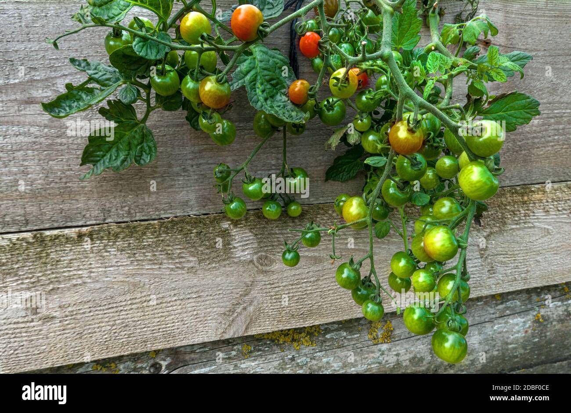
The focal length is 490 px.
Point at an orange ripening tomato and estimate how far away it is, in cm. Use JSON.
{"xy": [246, 22], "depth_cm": 37.9}
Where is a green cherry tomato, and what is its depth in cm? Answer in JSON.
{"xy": [485, 138], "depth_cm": 33.9}
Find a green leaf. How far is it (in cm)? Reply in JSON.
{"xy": [77, 100], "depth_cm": 41.8}
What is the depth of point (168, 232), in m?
0.529
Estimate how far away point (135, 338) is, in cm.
52.3
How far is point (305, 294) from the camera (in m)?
0.575
